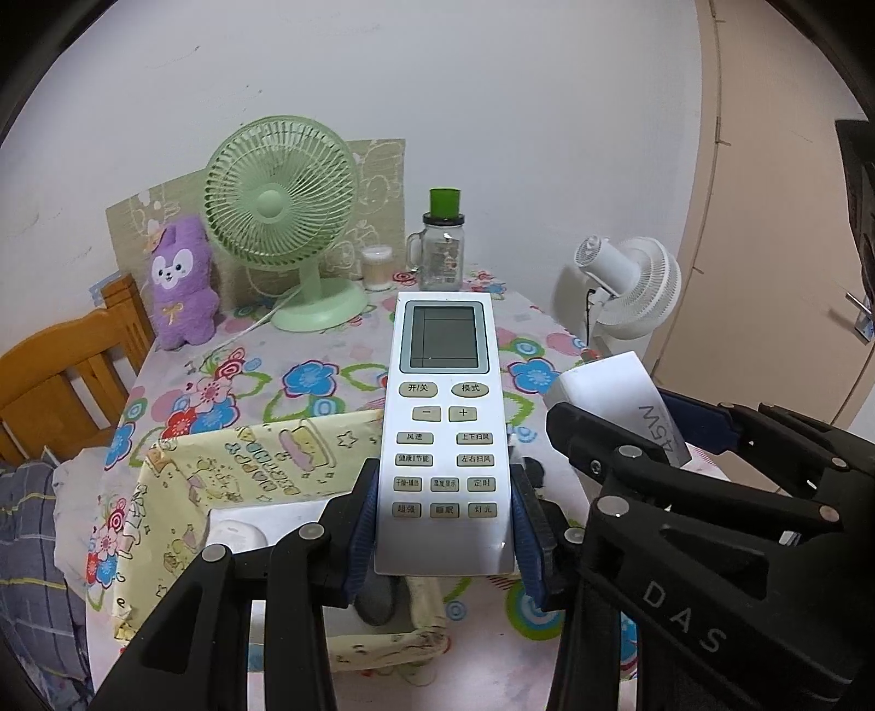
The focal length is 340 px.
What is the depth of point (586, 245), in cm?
71.8
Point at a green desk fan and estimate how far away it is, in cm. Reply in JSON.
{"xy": [280, 191], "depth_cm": 31.8}
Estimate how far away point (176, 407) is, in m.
0.352
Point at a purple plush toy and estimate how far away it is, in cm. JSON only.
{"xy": [184, 299], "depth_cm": 42.1}
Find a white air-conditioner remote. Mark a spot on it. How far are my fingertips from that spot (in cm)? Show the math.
Where the fingertips would meet: pixel (439, 470), depth ≈ 13.1 cm
White air-conditioner remote: pixel (444, 475), depth ≈ 10.8 cm
Forward = object depth − fingertip depth = 10.8 − 13.1 = -2.3 cm
Right of the fingertips ≈ 0.2 cm
Down from the fingertips ≈ -0.4 cm
Distance = √(forward² + right² + down²) = √((-2.3)² + 0.2² + (-0.4)²) = 2.3 cm
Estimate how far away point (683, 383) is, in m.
1.112
